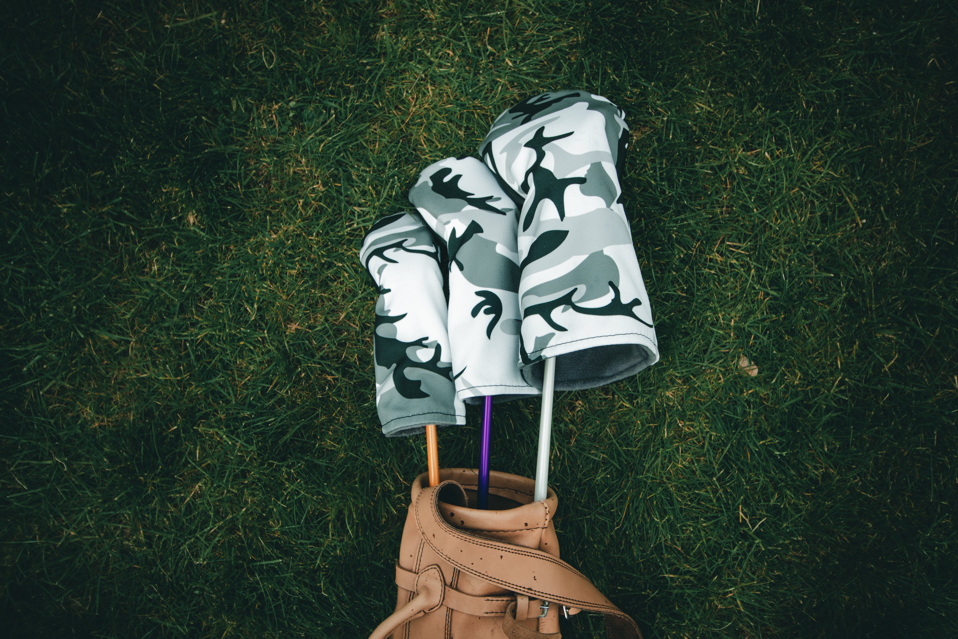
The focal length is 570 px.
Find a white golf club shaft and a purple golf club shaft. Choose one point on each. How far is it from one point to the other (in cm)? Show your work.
White golf club shaft: at (545, 430), depth ≈ 58.3 cm
Purple golf club shaft: at (485, 453), depth ≈ 62.9 cm
Gap across the image ≈ 7.0 cm
Depth gap = 62.9 - 58.3 = 4.6 cm
Total distance = √(gap across the image² + depth gap²) = √(7.0² + 4.6²) = 8.4 cm
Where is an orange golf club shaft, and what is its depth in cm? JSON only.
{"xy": [432, 453], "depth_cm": 63.5}
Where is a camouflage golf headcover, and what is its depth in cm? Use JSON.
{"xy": [572, 238], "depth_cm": 56.6}
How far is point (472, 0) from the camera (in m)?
0.792
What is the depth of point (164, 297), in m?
0.796
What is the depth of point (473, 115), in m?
0.786
